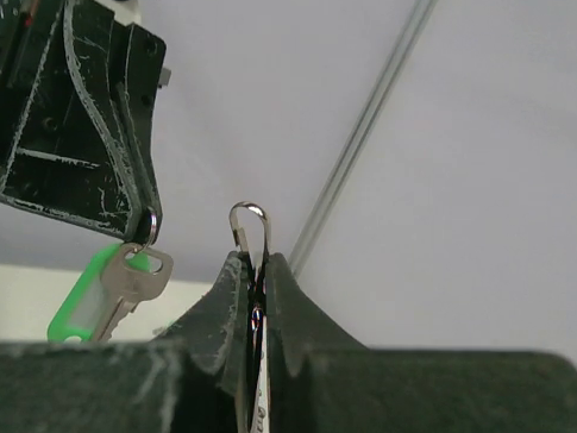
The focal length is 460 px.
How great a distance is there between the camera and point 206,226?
93.4 centimetres

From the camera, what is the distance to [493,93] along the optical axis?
2.569ft

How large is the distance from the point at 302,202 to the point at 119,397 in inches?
39.30

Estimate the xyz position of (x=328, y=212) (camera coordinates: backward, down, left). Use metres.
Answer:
(-1.041, -0.010, -0.089)

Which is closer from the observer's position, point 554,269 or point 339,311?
point 554,269

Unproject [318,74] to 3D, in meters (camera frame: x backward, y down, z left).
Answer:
(-0.888, -0.273, -0.056)

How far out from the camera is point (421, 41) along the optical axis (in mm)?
919

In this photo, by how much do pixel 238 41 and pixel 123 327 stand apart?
507 mm

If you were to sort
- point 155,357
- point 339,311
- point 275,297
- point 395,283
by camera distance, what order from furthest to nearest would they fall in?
point 339,311, point 395,283, point 275,297, point 155,357

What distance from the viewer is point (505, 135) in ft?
2.475

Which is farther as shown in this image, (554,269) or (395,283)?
(395,283)

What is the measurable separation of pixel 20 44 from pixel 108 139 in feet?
0.232

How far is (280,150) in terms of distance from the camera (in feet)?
3.057

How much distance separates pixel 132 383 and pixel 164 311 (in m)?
0.803

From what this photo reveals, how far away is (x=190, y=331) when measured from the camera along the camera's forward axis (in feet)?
0.274

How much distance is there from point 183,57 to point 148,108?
1.939 ft

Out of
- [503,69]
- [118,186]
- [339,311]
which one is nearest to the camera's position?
[118,186]

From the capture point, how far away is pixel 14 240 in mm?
759

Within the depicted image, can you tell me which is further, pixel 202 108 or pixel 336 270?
pixel 336 270

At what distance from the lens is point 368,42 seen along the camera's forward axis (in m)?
0.906

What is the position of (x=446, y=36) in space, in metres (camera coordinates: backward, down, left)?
(-0.876, -0.338, -0.296)

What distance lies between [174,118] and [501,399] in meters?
0.810

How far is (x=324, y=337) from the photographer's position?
8.3 centimetres
